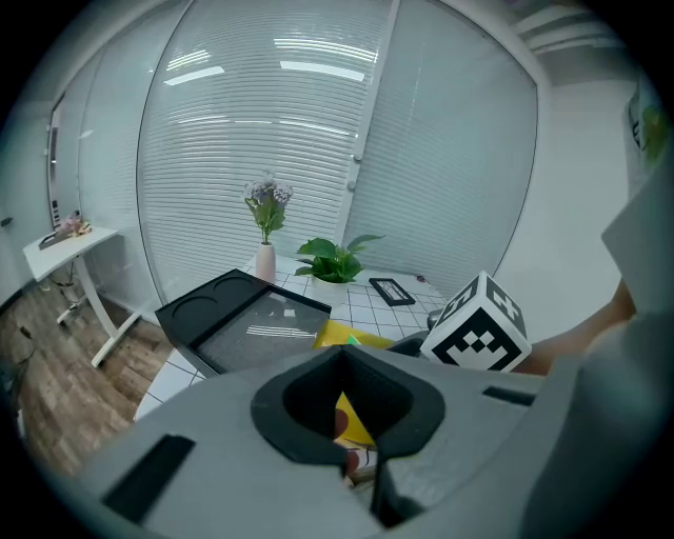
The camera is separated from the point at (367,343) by 31 centimeters.
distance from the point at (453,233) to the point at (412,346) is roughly 74 centimeters
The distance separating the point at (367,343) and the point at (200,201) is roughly 83 centimeters.
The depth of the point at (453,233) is 68 centimeters.
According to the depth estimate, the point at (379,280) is 61 centimeters from the camera.
